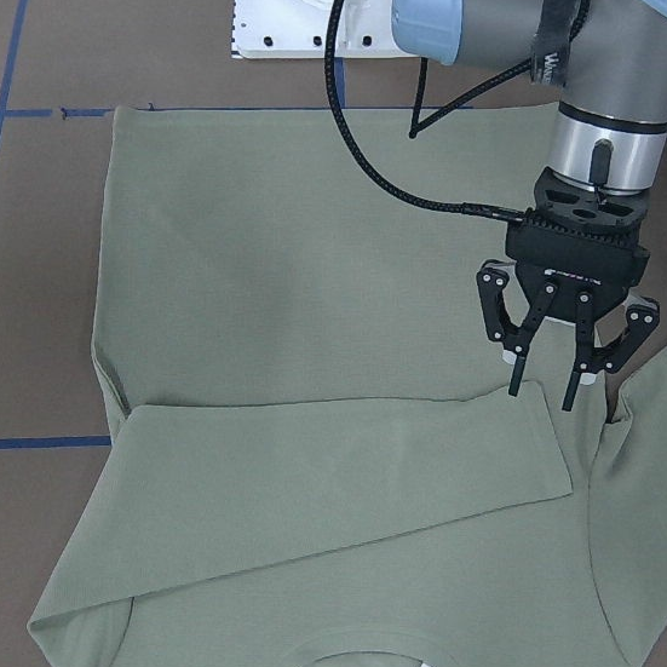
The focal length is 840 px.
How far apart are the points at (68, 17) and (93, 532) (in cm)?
64.1
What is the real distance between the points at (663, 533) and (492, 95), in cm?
54.5
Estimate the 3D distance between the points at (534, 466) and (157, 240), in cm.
46.9
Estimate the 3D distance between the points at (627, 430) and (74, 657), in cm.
55.0
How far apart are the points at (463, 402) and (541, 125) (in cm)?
37.0
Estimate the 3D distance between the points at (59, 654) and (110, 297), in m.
0.349
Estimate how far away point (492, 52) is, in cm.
53.8
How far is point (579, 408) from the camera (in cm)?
84.9
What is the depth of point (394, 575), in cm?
77.6
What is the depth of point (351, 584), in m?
0.772
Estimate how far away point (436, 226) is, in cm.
93.1
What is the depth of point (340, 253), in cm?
91.6
